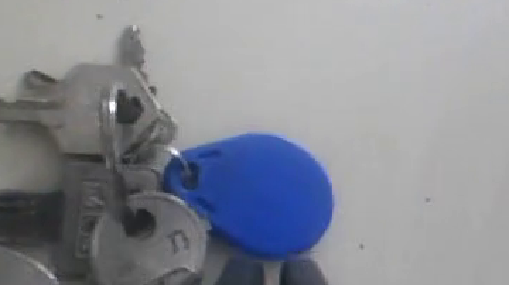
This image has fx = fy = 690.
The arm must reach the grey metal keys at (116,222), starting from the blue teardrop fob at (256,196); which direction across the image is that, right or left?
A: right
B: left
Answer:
B
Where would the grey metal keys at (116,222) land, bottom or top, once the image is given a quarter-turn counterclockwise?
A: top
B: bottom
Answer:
B
